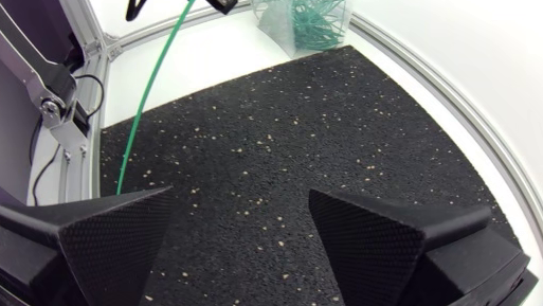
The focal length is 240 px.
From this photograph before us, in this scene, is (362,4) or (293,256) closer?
(293,256)

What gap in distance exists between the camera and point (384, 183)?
1.041 ft

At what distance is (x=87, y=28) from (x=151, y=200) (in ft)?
2.353

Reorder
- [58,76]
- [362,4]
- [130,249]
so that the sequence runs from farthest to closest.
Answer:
[362,4] → [58,76] → [130,249]

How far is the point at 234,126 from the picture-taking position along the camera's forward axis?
1.259 feet

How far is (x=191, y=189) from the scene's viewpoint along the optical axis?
12.68 inches

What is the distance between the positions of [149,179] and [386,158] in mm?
361

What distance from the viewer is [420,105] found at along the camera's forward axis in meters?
0.402

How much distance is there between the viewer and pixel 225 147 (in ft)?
1.182

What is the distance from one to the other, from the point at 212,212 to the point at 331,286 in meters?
0.178

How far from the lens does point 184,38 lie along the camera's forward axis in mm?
591

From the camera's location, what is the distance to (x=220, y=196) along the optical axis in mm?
316

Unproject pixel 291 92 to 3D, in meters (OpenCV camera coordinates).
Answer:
(0.037, -0.108, 0.426)

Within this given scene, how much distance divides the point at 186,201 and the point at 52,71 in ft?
0.992

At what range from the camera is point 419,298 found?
0.043 metres

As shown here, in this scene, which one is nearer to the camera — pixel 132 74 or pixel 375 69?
pixel 375 69

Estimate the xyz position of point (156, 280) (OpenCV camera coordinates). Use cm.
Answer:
(-13.8, 16.4, 24.8)
